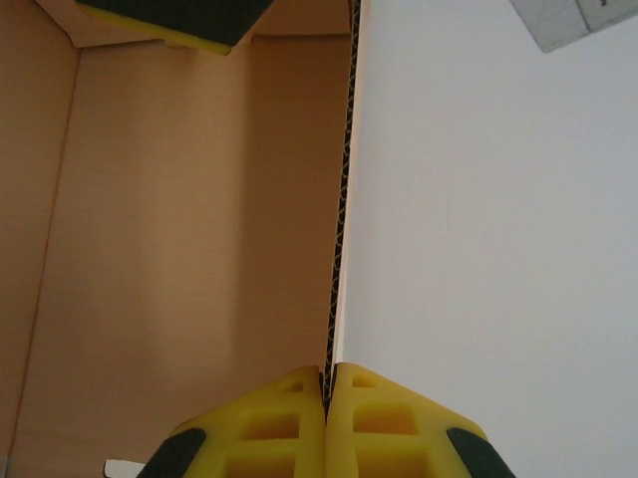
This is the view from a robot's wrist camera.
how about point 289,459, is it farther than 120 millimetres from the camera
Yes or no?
no

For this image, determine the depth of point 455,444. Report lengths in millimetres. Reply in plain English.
Point 455,444 is at a depth of 58 millimetres.

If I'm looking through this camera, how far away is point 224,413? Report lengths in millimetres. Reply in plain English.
The photo places point 224,413 at a depth of 69 millimetres.

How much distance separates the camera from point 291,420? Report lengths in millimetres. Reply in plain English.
Point 291,420 is at a depth of 70 millimetres.

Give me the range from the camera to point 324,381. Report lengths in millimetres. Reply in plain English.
The range from the camera to point 324,381 is 81 millimetres.

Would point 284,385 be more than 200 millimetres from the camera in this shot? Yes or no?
no

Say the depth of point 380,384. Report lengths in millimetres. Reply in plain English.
In this image, the depth of point 380,384 is roughly 78 millimetres.

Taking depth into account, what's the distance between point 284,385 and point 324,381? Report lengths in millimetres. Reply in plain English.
From point 284,385 to point 324,381 it is 8 millimetres.

